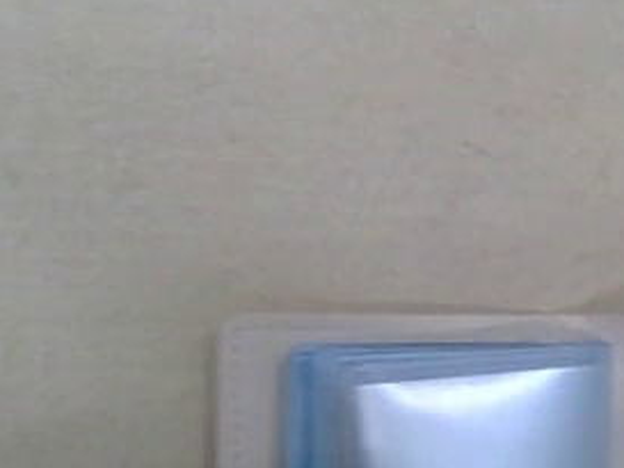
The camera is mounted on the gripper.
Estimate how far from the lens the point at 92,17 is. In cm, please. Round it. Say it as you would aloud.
Nineteen centimetres

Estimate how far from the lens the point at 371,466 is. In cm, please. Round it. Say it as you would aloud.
Eighteen centimetres

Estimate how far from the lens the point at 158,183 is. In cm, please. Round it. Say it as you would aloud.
Nineteen centimetres

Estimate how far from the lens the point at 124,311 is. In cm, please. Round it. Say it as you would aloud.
Eighteen centimetres

